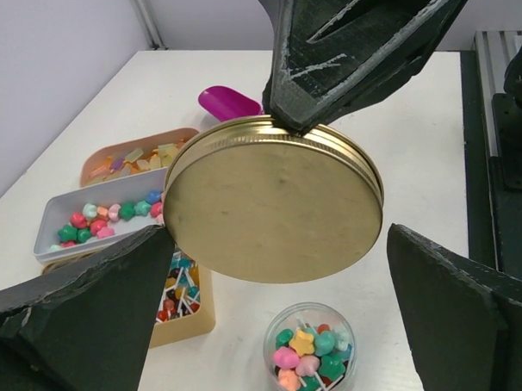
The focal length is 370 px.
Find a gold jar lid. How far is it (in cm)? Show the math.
Position in the image: (274, 192)
Edges: (165, 191), (381, 208)
Span in pixels = √((381 − 165)² + (208 − 191)²) = 217 px
Physical span ≈ 7.6 cm
Distance from the camera = focal length × physical span / span in pixels = 370 × 7.6 / 217 = 13.0 cm
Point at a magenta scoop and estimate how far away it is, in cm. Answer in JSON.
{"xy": [223, 102], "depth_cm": 60.0}
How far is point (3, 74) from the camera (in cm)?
58.5
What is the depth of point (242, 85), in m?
0.710
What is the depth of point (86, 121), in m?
0.705
